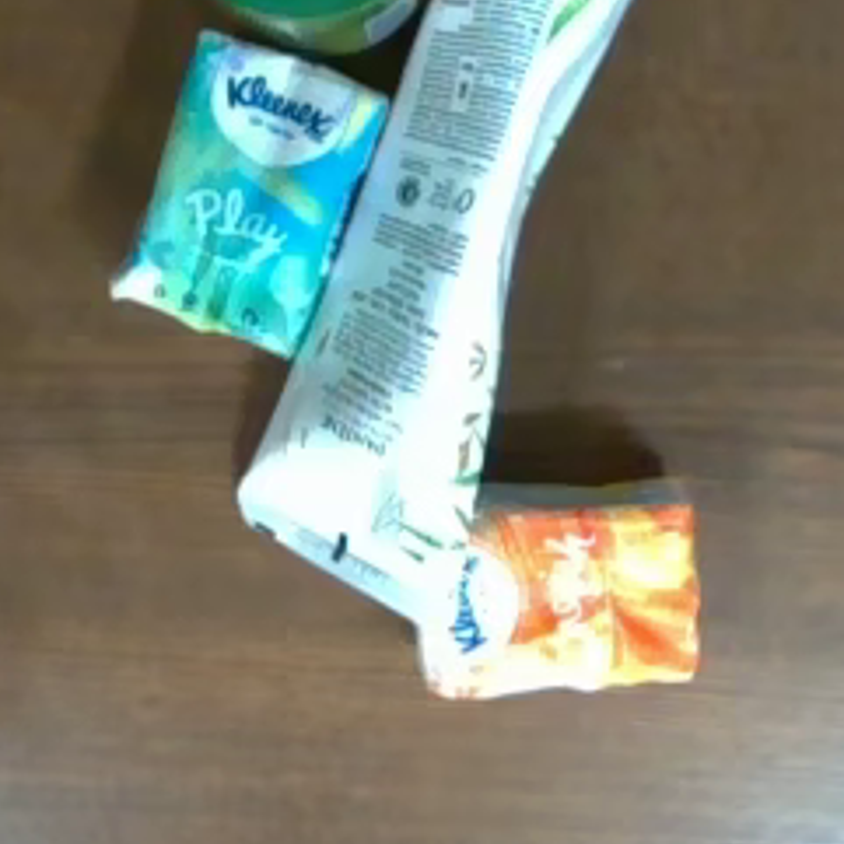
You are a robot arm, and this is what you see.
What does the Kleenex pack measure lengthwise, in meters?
0.074 m

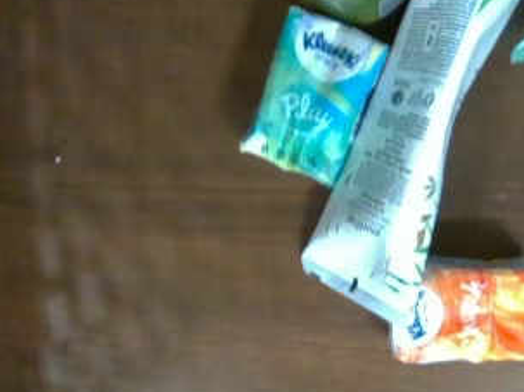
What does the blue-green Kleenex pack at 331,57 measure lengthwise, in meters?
0.074 m

